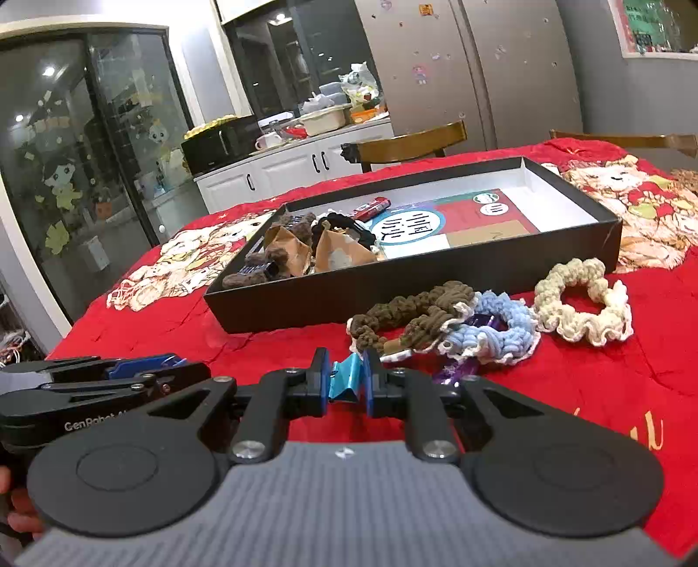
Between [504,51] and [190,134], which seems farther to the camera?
[190,134]

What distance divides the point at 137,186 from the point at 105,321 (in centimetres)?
172.9

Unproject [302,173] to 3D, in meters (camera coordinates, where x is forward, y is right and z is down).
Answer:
(1.862, -0.256, -0.615)

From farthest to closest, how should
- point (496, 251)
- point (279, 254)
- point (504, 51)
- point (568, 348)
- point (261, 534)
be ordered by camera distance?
point (504, 51) → point (279, 254) → point (496, 251) → point (568, 348) → point (261, 534)

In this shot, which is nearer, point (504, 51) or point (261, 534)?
point (261, 534)

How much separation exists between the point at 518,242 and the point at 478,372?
85 millimetres

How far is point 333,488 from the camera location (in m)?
0.046

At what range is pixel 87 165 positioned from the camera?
4.242ft

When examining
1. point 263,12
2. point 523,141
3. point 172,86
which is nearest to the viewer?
point 523,141

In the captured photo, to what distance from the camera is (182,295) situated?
1.192 ft

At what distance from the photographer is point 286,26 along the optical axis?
1782 mm

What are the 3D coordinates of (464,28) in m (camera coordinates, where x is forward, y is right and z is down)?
(1.003, 0.505, -1.048)

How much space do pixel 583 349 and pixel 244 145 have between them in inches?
83.44

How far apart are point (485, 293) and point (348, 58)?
7.226ft

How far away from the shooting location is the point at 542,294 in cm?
17.1

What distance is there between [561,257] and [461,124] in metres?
0.959

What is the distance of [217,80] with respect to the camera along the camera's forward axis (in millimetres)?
1985

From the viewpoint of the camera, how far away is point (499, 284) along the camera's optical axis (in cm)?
19.8

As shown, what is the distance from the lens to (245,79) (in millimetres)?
2039

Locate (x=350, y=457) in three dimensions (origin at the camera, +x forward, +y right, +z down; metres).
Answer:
(0.054, 0.001, 0.034)

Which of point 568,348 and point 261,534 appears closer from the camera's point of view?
point 261,534

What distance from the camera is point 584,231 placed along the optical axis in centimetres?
16.8

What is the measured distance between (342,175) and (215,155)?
85.5 cm
